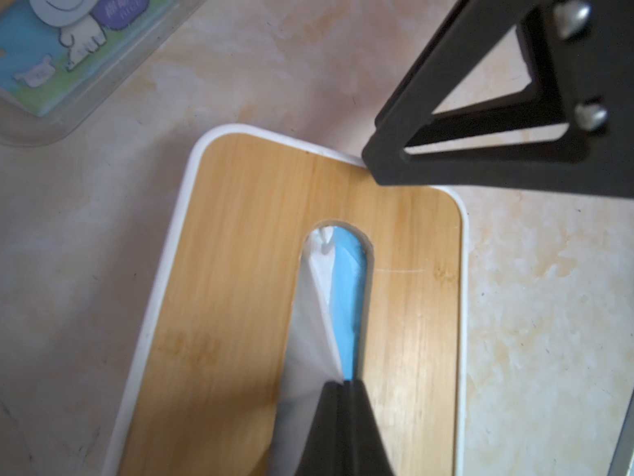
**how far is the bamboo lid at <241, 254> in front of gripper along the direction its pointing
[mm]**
roughly 24 millimeters

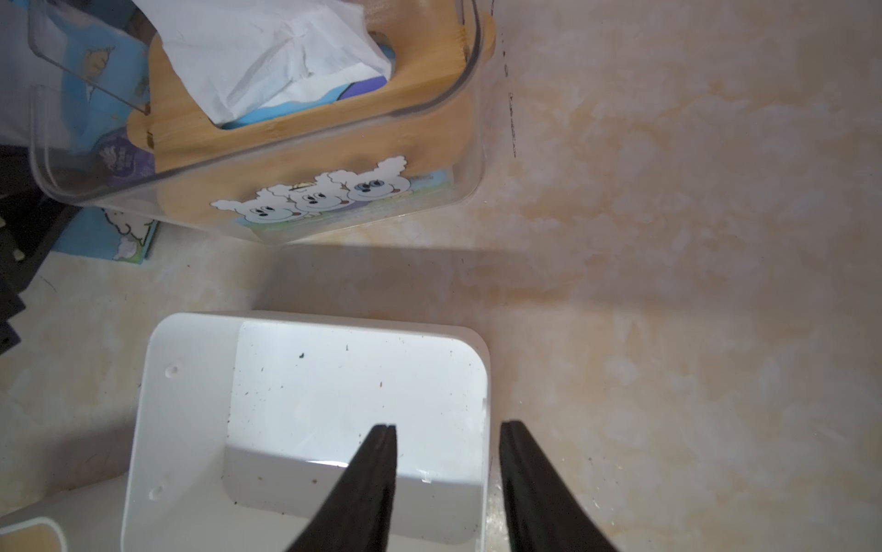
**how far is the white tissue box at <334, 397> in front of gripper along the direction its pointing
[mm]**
roughly 86 millimeters

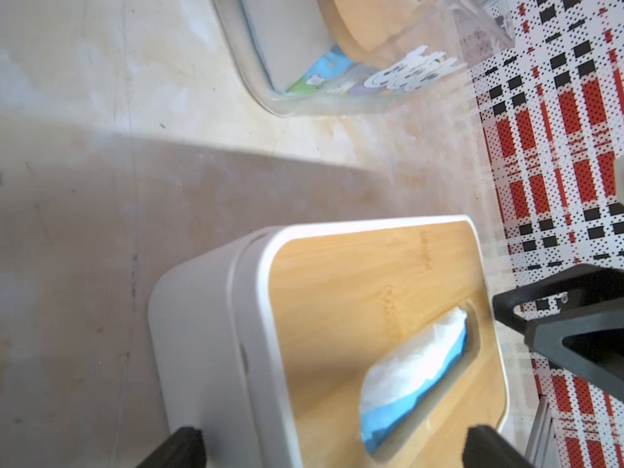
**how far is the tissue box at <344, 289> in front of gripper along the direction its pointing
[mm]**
roughly 26 millimeters

